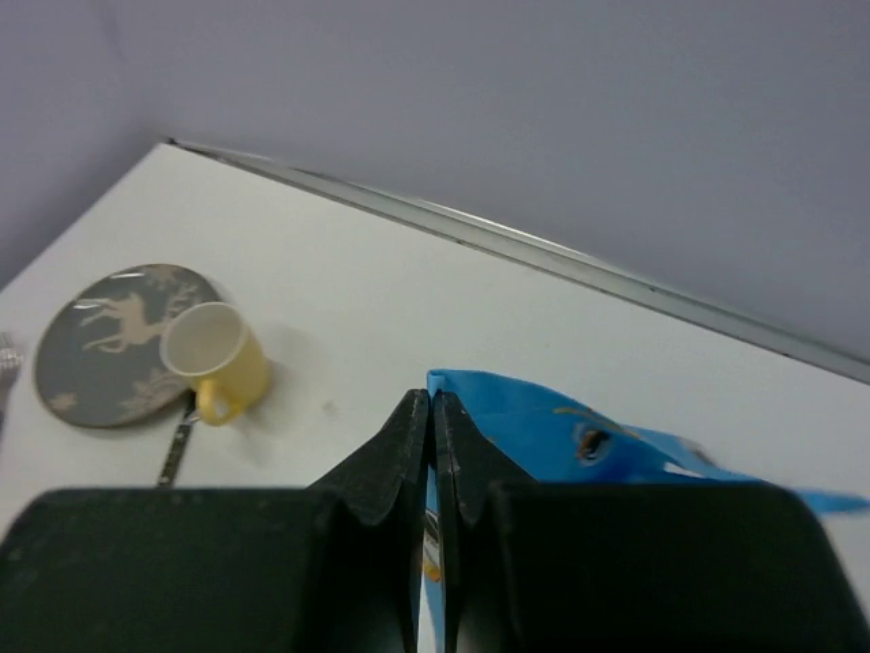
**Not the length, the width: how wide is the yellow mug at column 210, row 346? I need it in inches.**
2.8

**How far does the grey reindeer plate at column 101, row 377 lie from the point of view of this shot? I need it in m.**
0.589

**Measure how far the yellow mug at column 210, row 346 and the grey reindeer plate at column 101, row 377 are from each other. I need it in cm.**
16.4

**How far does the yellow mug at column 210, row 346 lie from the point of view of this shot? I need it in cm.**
52.7

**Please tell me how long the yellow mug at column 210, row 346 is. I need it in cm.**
11.1

